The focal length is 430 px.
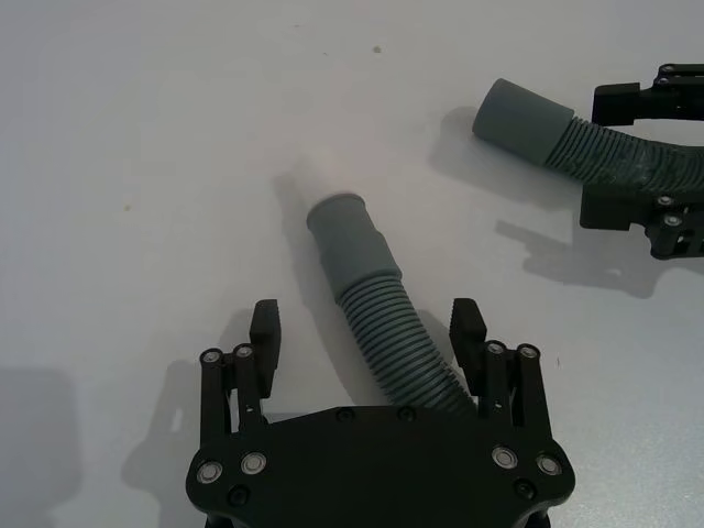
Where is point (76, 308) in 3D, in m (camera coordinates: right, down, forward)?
(-0.083, 0.013, 0.129)

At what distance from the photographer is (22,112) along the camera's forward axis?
0.157m

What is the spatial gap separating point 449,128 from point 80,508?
7.53 inches

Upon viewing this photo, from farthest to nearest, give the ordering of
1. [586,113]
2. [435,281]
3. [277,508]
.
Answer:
[586,113]
[435,281]
[277,508]

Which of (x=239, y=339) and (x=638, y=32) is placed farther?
(x=638, y=32)

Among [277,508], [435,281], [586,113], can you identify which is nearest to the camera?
[277,508]

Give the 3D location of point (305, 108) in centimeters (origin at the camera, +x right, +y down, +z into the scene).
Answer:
(-2.0, -6.8, 18.7)

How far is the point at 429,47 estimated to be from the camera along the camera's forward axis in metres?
0.225

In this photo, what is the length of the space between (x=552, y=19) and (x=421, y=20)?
0.296 feet

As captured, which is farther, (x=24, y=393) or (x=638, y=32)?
(x=638, y=32)

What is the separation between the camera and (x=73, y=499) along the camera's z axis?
0.108 metres

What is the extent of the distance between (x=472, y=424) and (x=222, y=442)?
5.7 centimetres

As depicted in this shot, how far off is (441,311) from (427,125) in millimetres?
91

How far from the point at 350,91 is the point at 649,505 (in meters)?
0.192

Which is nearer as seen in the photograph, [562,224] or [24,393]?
[24,393]

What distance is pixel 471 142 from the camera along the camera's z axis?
0.197m

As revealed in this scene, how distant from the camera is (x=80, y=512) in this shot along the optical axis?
108 mm

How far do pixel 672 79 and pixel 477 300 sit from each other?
11.6 cm

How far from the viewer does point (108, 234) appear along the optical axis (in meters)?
0.142

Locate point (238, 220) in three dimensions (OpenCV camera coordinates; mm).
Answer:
(-40, -16, 155)

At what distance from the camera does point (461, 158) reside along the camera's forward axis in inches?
7.52

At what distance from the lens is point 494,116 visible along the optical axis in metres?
0.179

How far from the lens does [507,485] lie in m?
0.087
